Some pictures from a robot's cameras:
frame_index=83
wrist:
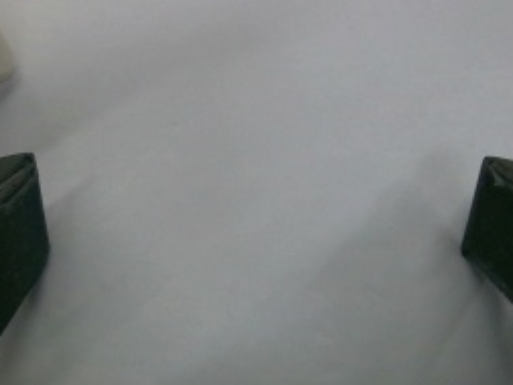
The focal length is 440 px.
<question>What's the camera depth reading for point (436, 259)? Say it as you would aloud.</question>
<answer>Ten centimetres.</answer>
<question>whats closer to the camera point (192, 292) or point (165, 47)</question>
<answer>Point (192, 292).</answer>
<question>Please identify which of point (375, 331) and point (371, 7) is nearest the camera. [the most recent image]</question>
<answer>Point (375, 331).</answer>
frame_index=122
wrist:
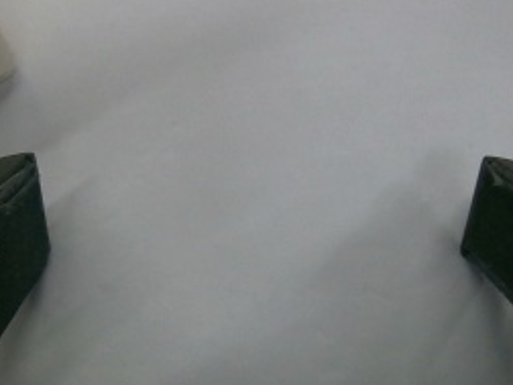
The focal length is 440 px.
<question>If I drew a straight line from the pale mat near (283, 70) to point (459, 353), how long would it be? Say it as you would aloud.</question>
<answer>Eight centimetres.</answer>
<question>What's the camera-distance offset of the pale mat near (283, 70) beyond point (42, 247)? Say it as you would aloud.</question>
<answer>Three centimetres.</answer>
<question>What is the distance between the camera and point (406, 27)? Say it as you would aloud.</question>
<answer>Thirteen centimetres.</answer>
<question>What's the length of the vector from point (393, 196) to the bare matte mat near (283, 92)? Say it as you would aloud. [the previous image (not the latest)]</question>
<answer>Four centimetres.</answer>
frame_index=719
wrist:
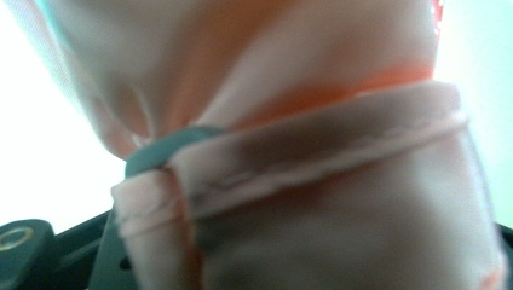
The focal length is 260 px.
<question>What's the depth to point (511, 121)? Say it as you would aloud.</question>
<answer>Twenty-two centimetres.</answer>
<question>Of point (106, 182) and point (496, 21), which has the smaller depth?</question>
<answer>Point (106, 182).</answer>
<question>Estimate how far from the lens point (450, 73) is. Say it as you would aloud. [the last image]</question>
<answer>Twenty-three centimetres.</answer>
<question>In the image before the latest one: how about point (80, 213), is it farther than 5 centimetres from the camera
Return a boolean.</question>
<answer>True</answer>
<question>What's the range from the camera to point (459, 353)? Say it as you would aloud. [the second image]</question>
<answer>Ten centimetres.</answer>
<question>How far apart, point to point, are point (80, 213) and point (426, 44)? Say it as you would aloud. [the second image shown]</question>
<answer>Ten centimetres.</answer>
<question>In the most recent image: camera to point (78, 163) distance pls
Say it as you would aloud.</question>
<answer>Twenty centimetres.</answer>
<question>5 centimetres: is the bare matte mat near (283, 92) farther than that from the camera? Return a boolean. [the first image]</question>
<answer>True</answer>
